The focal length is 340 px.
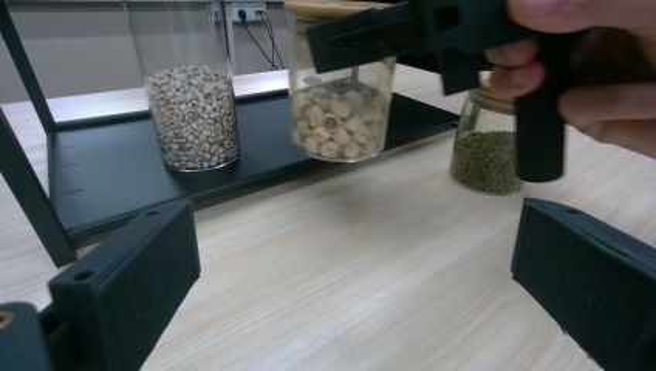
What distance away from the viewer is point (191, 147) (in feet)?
0.78

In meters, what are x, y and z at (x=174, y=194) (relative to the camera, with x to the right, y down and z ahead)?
(-0.103, 0.005, 0.223)

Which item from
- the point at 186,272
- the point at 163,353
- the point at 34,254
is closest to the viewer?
the point at 186,272

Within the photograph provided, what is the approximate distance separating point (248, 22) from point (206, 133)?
178.2 centimetres

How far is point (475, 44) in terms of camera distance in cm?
15.8

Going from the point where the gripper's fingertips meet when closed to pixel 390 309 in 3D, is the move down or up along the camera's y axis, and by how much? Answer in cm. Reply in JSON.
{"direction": "down", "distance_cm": 5.1}

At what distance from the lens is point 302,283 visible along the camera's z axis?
169 millimetres

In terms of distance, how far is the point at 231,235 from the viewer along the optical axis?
0.20 meters

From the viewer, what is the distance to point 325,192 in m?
0.24

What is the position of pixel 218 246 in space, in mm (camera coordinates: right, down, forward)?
(-62, 35, 191)

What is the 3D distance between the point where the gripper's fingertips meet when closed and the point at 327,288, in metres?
0.07

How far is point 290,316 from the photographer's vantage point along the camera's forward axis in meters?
0.15

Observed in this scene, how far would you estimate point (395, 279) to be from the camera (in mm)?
174

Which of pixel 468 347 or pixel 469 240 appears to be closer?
pixel 468 347

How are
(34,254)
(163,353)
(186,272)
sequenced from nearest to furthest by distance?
(186,272) → (163,353) → (34,254)

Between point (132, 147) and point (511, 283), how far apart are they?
294mm

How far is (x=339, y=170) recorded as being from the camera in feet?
0.90

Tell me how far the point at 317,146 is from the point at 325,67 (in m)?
0.07

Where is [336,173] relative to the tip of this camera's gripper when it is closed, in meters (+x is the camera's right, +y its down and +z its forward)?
(-0.003, -0.017, 0.157)

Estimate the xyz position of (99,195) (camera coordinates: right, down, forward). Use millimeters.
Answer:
(-149, 6, 218)

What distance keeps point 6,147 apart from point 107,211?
0.07m

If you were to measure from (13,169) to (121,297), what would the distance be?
0.13 m

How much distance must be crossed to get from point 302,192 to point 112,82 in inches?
69.27

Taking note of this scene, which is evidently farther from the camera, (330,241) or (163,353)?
(330,241)

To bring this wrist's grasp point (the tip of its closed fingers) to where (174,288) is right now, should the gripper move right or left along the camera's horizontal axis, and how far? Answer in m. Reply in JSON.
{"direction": "left", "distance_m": 0.048}

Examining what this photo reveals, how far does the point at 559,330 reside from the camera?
0.494 ft
